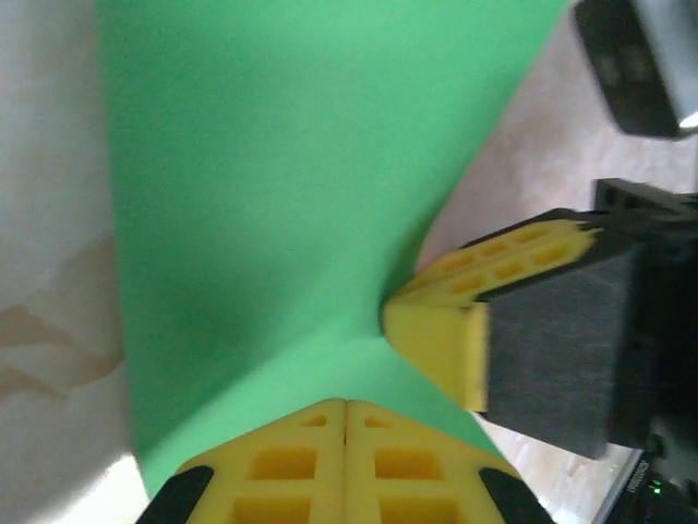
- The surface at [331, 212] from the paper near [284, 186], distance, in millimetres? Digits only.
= 17
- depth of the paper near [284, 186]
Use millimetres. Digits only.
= 111
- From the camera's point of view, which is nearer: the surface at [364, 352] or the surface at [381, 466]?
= surface at [381, 466]
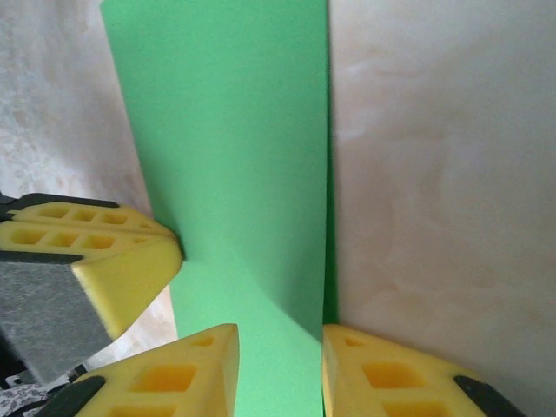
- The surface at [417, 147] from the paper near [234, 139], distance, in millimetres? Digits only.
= 53
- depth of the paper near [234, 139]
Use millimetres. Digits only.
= 100
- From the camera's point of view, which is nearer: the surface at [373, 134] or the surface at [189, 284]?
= surface at [373, 134]
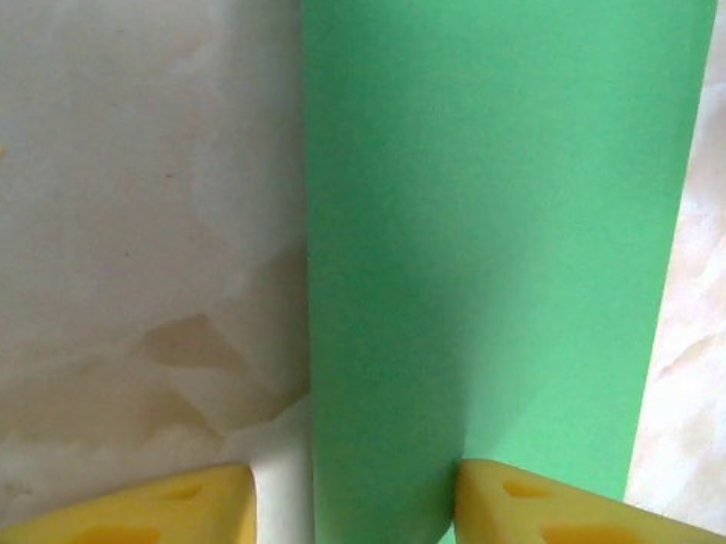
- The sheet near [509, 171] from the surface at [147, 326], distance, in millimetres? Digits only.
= 57
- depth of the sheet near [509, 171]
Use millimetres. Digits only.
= 93
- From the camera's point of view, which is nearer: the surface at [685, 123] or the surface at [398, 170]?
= surface at [398, 170]
